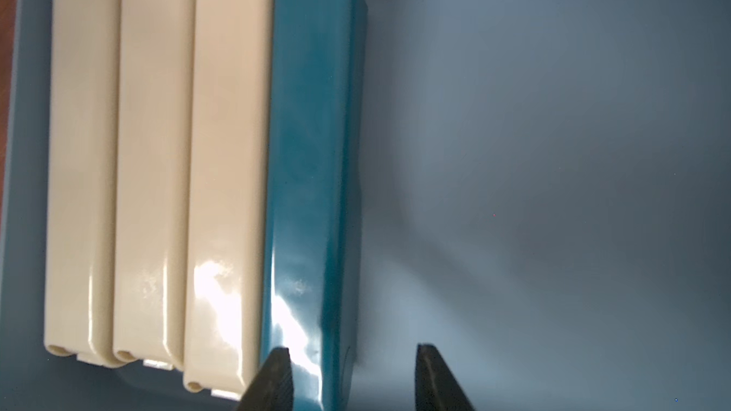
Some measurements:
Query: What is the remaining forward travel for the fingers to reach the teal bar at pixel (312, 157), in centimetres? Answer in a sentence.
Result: The along-axis distance from the fingertips to the teal bar at pixel (312, 157) works out to 4.0 cm.
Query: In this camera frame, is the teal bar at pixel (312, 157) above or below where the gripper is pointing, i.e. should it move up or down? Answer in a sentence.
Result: In the camera picture, the vertical way to aim at the teal bar at pixel (312, 157) is up.
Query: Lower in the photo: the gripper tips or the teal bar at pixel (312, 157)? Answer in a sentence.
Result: The gripper tips are lower in the photo.
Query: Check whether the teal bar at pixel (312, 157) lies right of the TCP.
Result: No
